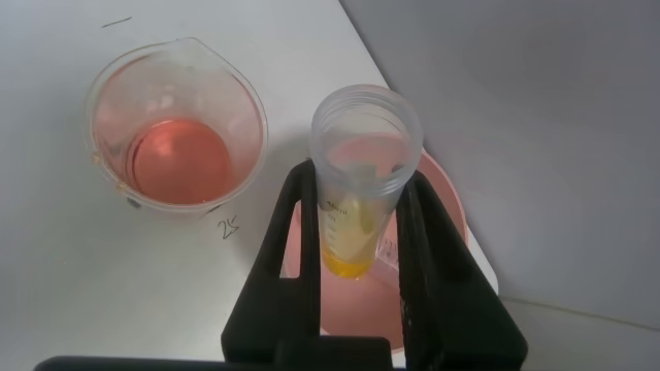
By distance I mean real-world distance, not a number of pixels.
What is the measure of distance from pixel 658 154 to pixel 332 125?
21.8cm

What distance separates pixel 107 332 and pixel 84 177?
0.339 feet

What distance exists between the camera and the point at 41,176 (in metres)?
0.213

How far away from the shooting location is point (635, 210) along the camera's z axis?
227 millimetres

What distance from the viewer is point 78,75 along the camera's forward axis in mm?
228

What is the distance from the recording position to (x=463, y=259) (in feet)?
0.275

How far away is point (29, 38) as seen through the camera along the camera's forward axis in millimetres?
220

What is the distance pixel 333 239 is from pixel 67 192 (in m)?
0.192

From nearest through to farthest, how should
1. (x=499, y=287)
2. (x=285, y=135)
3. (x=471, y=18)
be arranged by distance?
1. (x=471, y=18)
2. (x=285, y=135)
3. (x=499, y=287)

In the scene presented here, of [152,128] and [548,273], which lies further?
[548,273]

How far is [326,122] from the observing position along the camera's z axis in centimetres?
10.9

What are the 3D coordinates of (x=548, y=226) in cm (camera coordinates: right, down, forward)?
(19.2, 3.2, 28.9)

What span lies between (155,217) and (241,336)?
19.9 centimetres

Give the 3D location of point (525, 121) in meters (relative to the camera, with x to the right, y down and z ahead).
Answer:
(0.150, -0.052, 0.252)

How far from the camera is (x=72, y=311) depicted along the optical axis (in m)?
0.211

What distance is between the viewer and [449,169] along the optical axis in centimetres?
34.3

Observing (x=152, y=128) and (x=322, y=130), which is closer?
(x=322, y=130)
